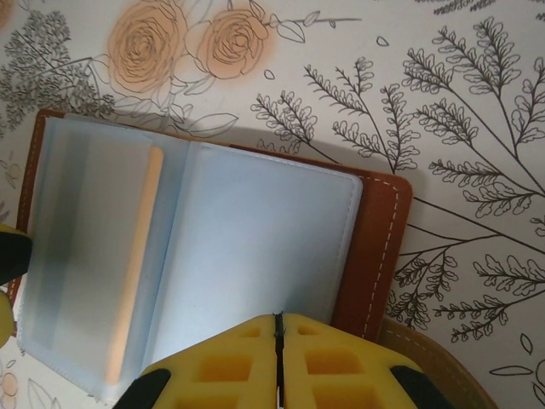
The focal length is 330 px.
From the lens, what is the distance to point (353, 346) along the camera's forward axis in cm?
7.1

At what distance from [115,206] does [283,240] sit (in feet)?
0.207

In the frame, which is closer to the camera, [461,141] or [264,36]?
[461,141]

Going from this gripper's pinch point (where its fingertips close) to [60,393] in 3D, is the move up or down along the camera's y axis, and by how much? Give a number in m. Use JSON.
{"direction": "down", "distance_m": 0.046}

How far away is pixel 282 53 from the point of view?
113 mm

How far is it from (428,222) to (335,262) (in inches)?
1.15

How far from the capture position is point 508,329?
87 mm

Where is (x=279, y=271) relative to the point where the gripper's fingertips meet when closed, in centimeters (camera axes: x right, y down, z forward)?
(0.0, -1.6, 0.5)

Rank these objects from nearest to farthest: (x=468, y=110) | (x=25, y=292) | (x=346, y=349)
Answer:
(x=346, y=349), (x=468, y=110), (x=25, y=292)

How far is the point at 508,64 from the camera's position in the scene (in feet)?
0.294

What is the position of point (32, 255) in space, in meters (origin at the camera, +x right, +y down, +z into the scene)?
(-0.100, 0.021, 0.136)

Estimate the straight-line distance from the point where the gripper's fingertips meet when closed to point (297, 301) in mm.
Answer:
10

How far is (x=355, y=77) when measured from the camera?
0.342 ft

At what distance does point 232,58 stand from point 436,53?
67 mm

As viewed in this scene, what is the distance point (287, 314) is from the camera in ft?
0.287

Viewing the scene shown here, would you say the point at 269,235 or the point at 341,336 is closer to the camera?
the point at 341,336

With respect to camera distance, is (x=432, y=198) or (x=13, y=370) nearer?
(x=432, y=198)

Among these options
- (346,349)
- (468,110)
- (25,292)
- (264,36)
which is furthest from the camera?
(25,292)

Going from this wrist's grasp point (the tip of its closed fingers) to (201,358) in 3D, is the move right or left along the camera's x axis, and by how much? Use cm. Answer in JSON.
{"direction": "left", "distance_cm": 1.7}

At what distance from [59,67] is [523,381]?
0.208 meters

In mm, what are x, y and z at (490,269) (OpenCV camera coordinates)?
(58, 18, 89)

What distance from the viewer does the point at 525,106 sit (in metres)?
0.088

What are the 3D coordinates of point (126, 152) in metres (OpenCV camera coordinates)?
(-0.052, -0.018, 0.117)

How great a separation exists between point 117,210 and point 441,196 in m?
0.105

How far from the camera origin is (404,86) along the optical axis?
9.9cm

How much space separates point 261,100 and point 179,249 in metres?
0.058

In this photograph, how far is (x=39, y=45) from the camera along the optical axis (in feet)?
0.518
